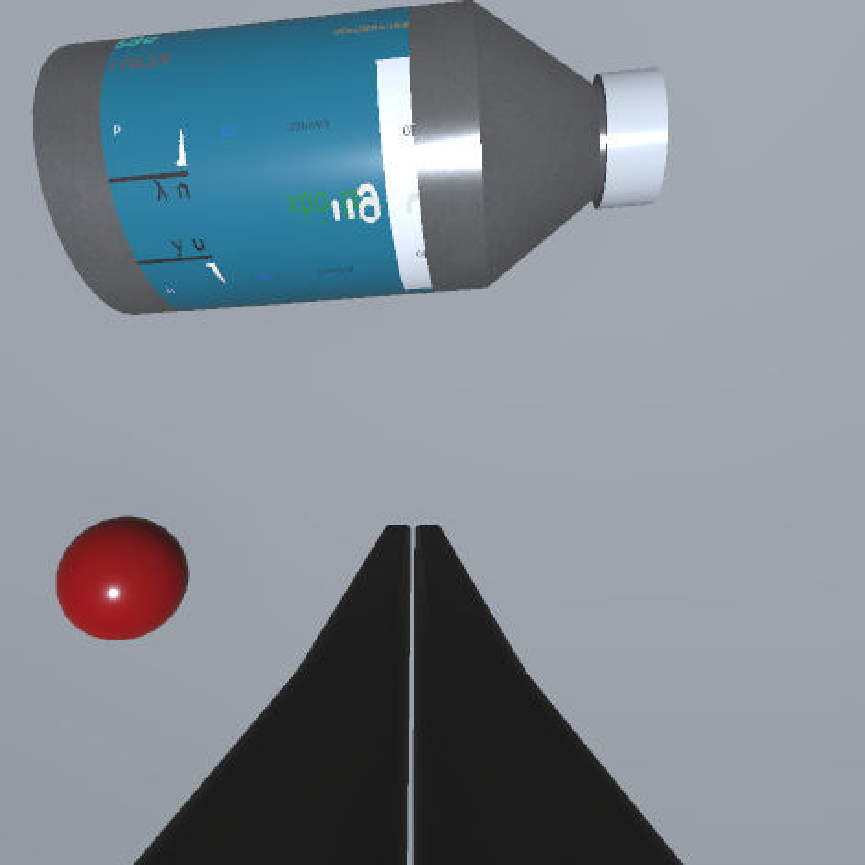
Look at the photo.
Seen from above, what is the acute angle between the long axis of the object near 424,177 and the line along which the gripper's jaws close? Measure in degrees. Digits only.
6
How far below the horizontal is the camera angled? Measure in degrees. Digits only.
65
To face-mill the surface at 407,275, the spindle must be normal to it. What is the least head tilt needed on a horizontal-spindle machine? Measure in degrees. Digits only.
42
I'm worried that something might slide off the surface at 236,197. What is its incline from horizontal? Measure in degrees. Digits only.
4
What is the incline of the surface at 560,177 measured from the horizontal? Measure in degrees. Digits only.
39
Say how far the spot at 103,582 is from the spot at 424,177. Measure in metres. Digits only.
0.16
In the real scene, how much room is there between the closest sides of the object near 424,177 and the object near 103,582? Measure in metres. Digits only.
0.08
